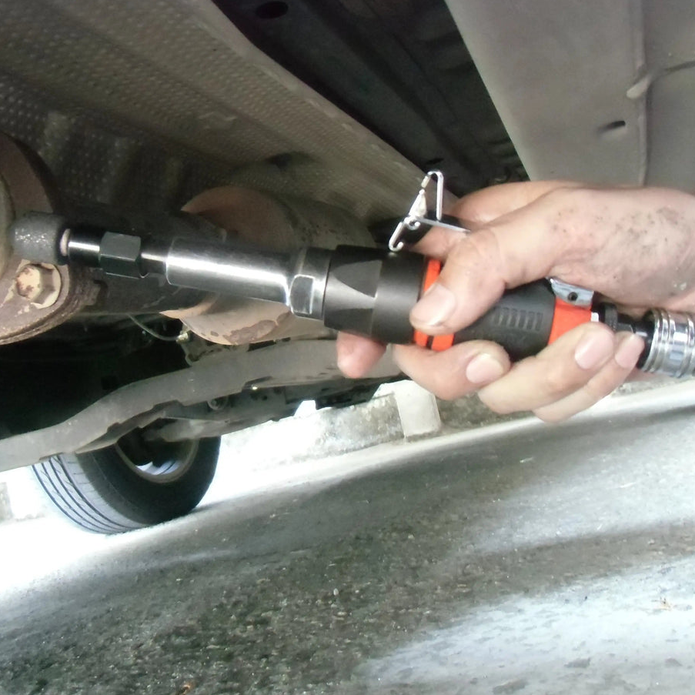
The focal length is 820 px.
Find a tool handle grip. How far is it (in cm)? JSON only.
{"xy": [510, 319], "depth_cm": 36.9}
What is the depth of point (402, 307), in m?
0.349
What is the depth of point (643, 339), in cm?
38.8
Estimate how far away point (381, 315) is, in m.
0.349
